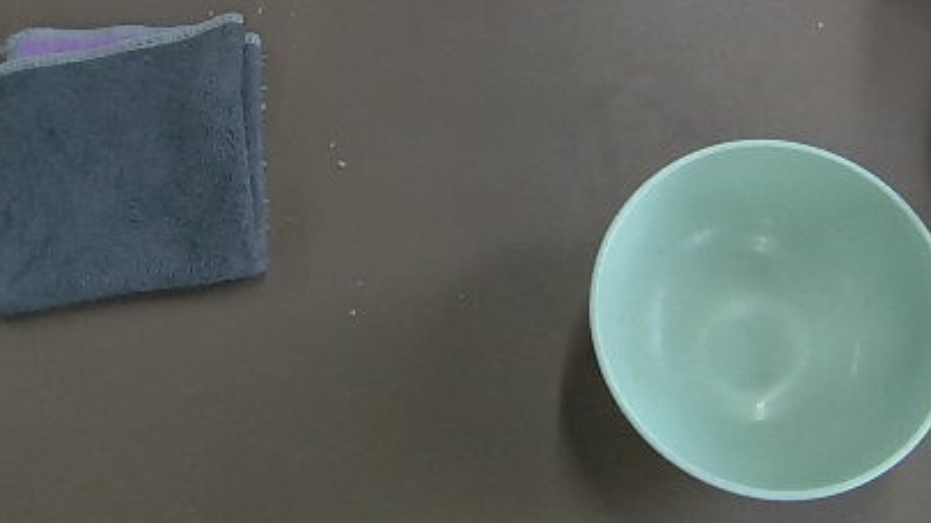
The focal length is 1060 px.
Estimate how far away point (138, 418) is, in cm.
43.9
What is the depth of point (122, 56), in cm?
48.1
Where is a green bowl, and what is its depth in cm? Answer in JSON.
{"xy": [773, 313], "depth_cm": 43.3}
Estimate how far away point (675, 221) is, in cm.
42.1
